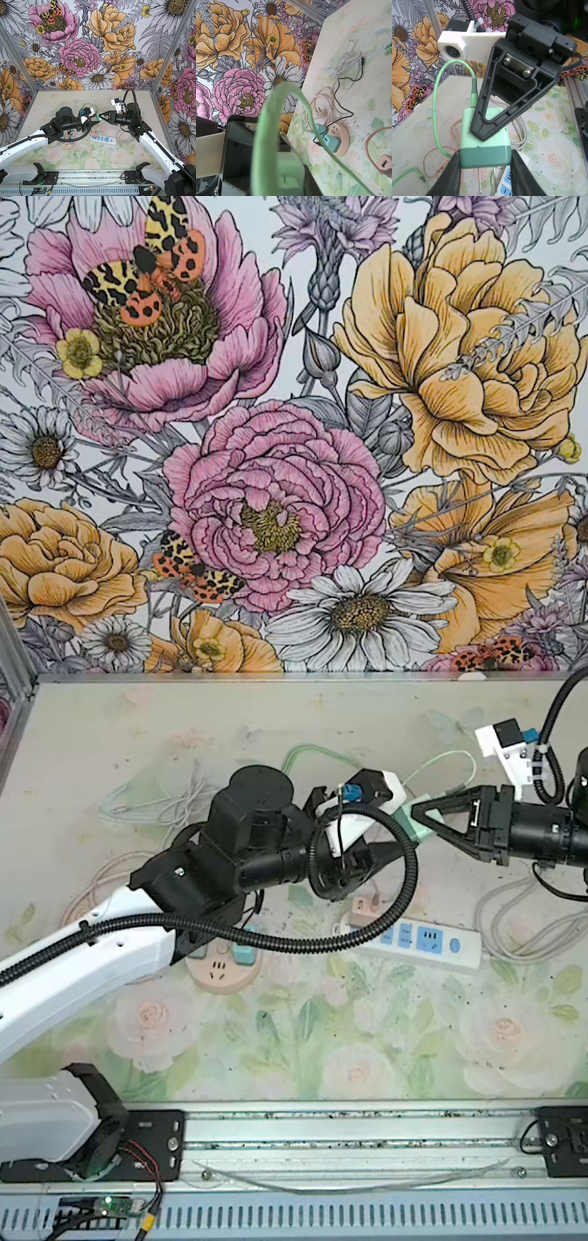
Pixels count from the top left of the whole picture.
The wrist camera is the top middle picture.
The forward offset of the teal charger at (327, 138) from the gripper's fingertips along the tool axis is 21 centimetres.
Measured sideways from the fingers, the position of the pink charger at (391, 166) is 18 centimetres right.
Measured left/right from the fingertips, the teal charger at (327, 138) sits 13 centimetres right.
